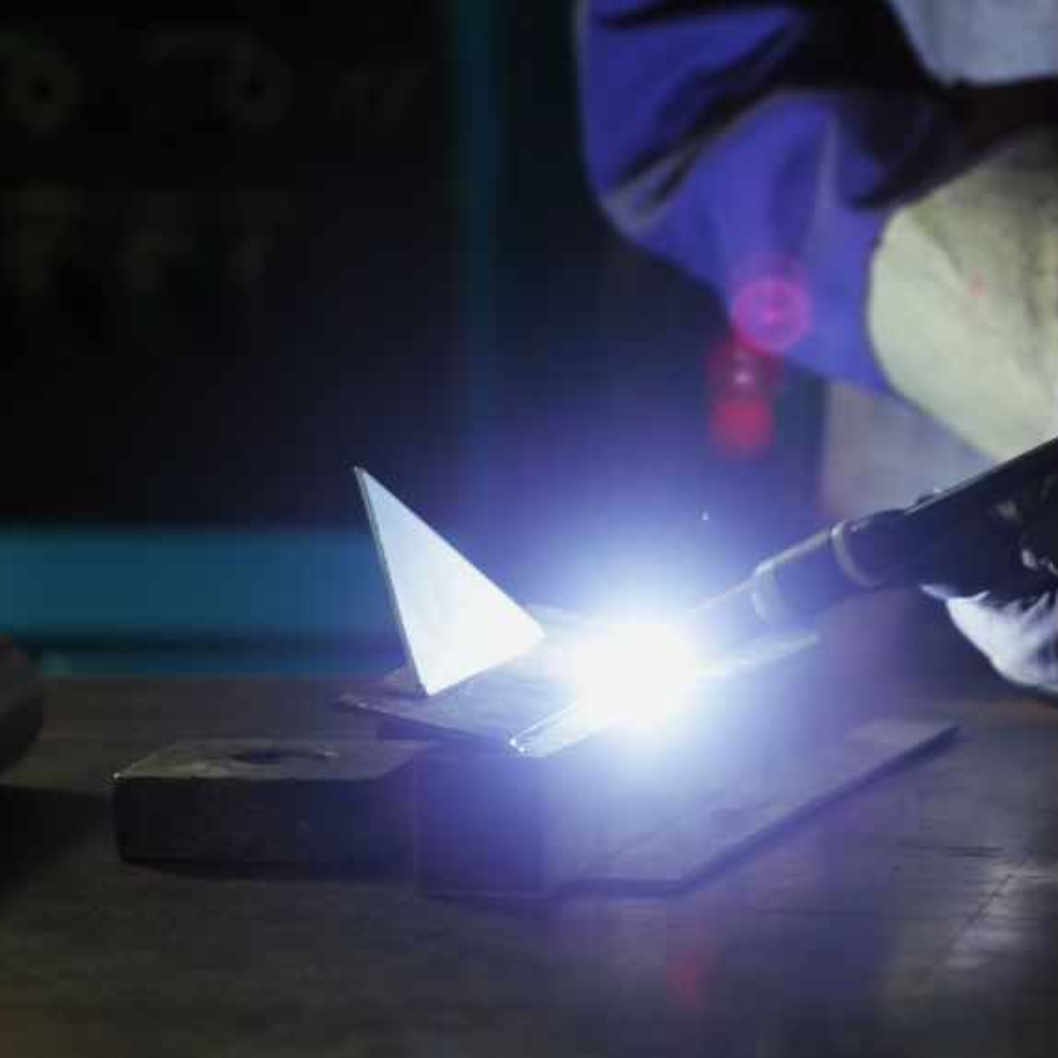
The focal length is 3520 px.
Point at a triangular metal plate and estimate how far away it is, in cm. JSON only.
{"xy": [440, 598], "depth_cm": 148.2}
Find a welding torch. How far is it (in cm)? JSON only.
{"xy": [895, 539], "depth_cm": 147.2}
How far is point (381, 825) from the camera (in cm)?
142.4
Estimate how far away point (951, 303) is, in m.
1.902
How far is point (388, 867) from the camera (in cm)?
142.8
